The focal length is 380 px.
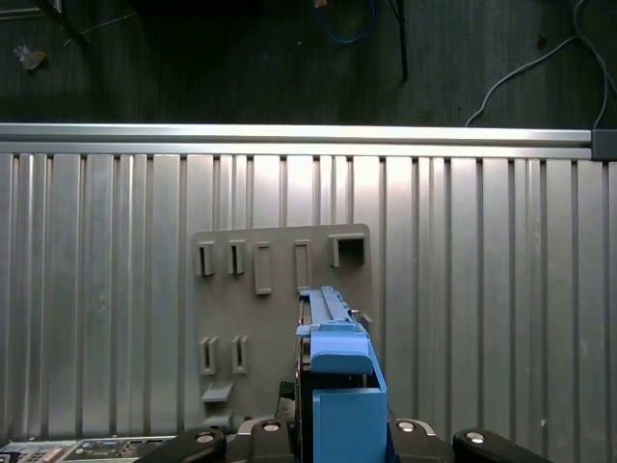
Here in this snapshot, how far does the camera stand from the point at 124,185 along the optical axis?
447mm

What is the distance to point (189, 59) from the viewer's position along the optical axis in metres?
1.290

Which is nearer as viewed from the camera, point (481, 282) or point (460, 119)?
point (481, 282)

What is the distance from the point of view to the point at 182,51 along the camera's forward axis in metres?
1.291

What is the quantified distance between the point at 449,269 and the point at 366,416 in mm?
385

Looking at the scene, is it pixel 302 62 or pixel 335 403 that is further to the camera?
pixel 302 62

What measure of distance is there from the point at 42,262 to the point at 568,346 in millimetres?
636

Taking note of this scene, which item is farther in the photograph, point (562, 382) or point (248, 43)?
point (248, 43)

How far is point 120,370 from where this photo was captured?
0.444 metres

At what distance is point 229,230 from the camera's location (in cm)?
44.5

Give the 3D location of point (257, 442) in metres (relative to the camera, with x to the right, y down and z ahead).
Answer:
(-0.013, 0.053, 0.099)

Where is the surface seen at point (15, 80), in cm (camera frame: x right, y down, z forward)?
(-99.2, -52.8, 127.8)

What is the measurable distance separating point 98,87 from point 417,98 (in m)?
1.089

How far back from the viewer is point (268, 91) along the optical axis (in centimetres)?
129.3

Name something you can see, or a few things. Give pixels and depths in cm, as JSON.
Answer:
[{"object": "grey fixture", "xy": [269, 328], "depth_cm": 44.3}]

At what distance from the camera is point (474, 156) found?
46.0cm

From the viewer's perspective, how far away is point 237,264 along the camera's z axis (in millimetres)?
422

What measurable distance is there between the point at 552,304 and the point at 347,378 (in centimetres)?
45.2
